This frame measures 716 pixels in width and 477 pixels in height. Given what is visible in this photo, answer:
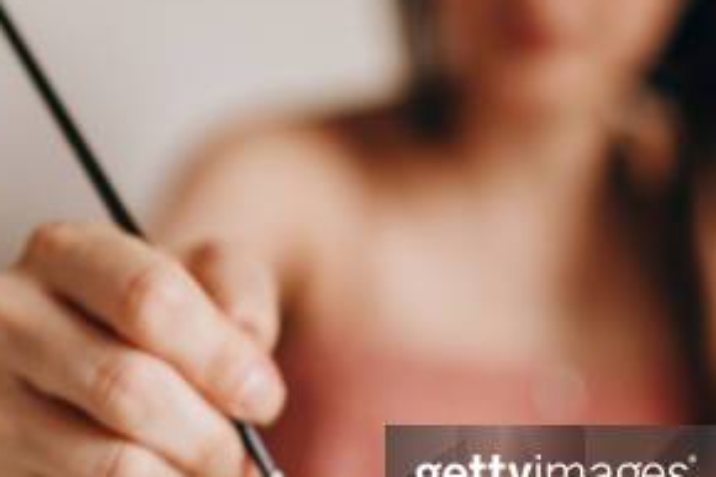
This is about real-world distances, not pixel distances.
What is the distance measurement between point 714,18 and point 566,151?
0.15m

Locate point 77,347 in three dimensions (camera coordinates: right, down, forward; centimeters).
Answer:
(-9, 4, 34)

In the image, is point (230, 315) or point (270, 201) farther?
point (270, 201)

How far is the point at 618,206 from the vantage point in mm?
798

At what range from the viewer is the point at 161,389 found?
33cm

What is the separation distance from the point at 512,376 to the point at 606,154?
18cm

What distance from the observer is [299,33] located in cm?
75

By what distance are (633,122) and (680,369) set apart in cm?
18

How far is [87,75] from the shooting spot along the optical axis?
0.71m

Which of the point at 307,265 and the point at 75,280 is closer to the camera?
the point at 75,280

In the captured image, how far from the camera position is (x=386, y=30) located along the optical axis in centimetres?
78

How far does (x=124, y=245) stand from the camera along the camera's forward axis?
1.11ft

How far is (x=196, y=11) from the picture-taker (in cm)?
73

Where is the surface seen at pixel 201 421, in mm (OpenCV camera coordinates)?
(-50, 58, 332)

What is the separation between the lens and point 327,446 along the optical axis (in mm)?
706

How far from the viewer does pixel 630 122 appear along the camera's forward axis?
81 centimetres

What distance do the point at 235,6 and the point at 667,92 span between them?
1.07ft

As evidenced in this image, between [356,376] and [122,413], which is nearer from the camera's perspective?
[122,413]

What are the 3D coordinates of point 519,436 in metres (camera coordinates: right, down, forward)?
(0.05, 0.07, 0.37)

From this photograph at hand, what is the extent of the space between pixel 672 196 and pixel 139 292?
57 cm

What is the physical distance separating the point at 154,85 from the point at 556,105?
298 millimetres
